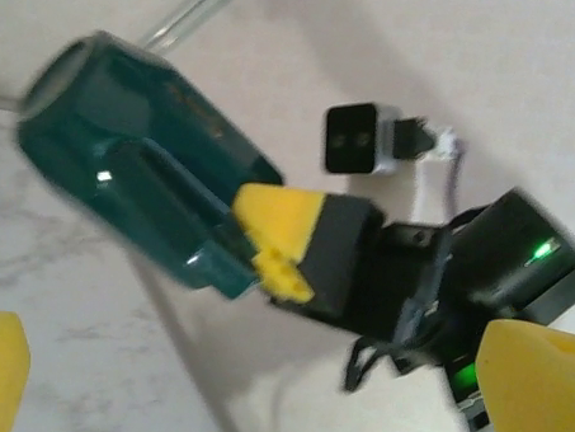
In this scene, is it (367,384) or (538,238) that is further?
(367,384)

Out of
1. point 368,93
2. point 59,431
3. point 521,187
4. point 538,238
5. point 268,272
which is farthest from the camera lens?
point 368,93

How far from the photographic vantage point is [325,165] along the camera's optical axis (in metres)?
0.306

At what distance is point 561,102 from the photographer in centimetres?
64.9

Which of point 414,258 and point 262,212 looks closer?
point 262,212

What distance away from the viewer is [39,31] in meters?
0.634

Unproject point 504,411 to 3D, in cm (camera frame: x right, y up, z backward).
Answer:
(3.8, -3.4, -9.2)

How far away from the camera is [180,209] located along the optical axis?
19.0 cm

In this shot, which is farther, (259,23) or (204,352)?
(204,352)

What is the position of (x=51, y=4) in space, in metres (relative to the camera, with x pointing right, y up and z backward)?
(-0.305, 0.273, -0.603)

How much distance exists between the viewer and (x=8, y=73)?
674 millimetres

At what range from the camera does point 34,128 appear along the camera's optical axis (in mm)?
177

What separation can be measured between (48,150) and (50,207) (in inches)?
20.81

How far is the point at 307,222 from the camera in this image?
221mm

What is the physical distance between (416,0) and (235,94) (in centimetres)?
29.7

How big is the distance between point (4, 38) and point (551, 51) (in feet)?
2.330

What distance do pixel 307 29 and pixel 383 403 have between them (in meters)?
0.558

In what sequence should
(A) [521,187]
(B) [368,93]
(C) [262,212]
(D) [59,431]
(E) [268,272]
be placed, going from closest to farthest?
(C) [262,212] → (E) [268,272] → (D) [59,431] → (A) [521,187] → (B) [368,93]

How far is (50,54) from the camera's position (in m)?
0.689

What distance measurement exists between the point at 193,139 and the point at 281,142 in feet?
1.827

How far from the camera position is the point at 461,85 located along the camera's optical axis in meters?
0.681

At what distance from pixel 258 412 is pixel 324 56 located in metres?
0.555

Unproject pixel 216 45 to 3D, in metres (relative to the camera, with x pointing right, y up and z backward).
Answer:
(-0.115, 0.276, -0.782)
